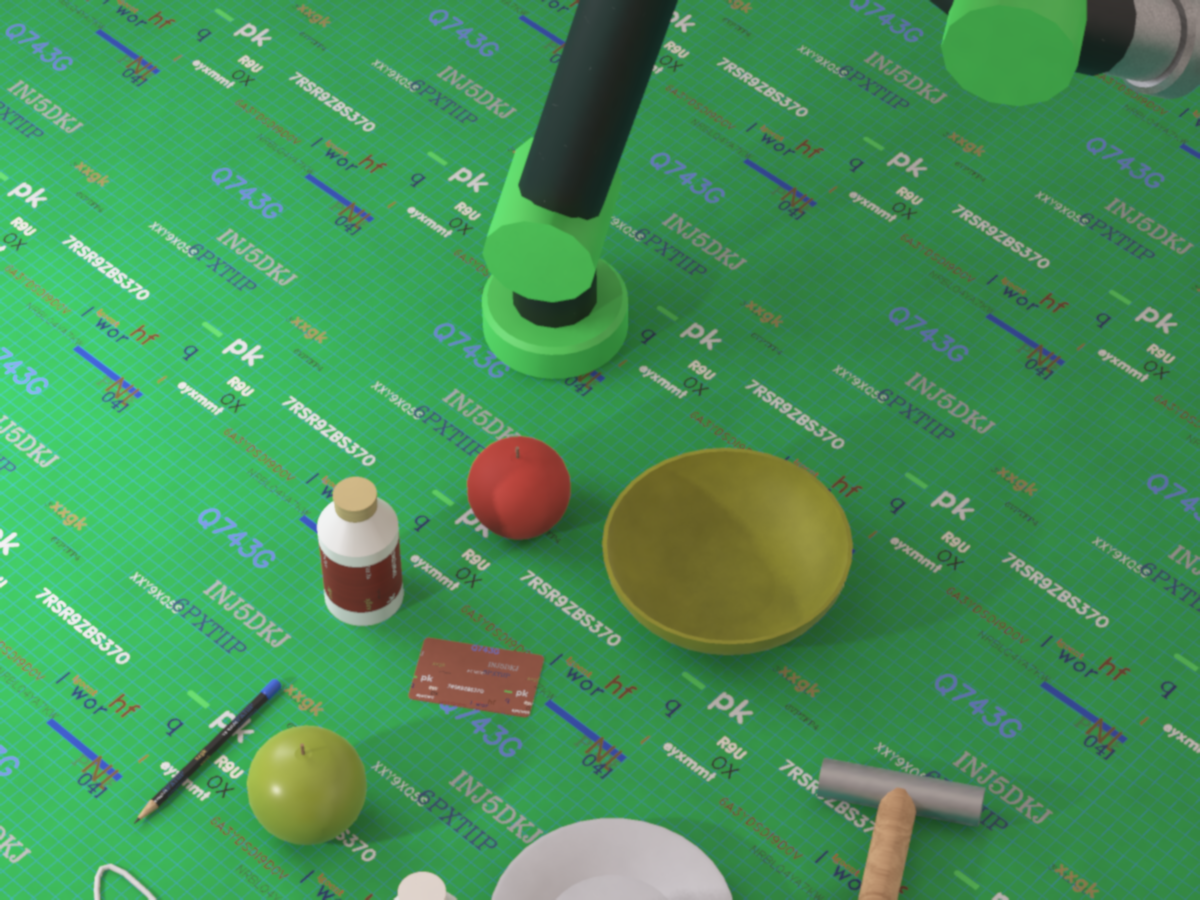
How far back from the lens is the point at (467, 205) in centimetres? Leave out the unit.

279

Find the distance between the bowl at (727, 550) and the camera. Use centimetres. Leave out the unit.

257

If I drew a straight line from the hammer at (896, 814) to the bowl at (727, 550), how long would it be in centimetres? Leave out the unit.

27

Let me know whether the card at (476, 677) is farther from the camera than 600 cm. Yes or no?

no

